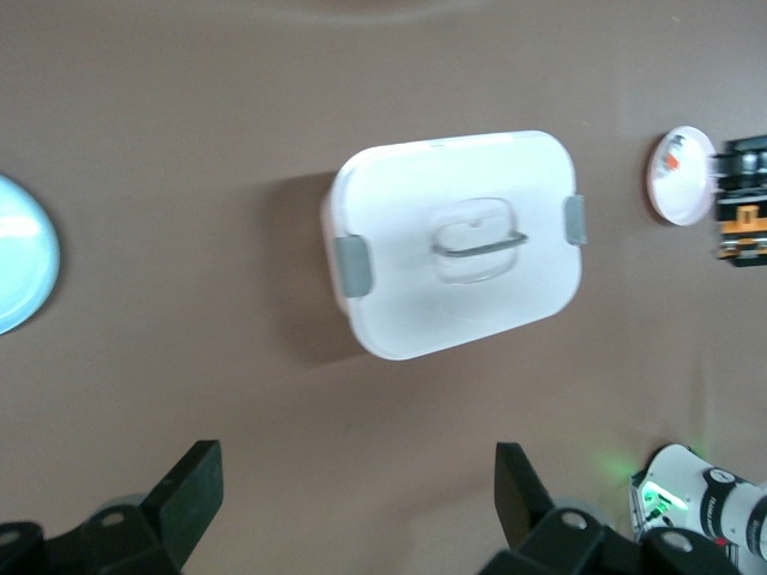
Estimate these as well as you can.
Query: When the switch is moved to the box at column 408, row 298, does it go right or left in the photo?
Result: Left
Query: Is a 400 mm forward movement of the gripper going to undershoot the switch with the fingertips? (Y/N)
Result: N
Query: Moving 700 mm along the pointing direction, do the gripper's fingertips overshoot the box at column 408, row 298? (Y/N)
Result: Y
